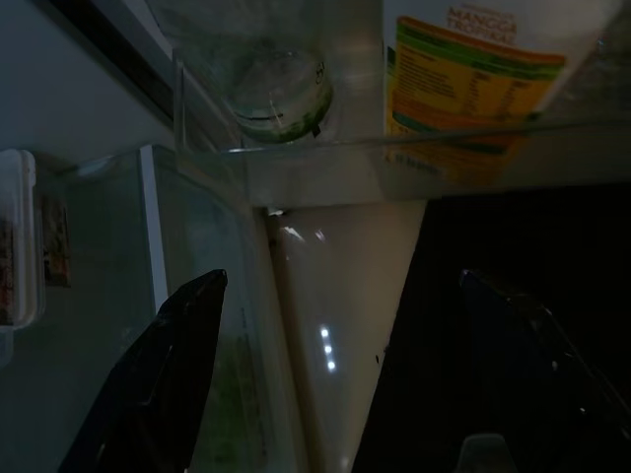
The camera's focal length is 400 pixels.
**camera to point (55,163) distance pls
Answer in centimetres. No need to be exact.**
30 centimetres

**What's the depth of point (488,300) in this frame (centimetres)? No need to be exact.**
9 centimetres

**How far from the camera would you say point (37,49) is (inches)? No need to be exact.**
8 inches

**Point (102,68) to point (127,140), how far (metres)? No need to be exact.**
0.07 metres

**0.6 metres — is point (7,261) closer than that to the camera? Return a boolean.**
true

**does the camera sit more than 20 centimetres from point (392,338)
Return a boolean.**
true

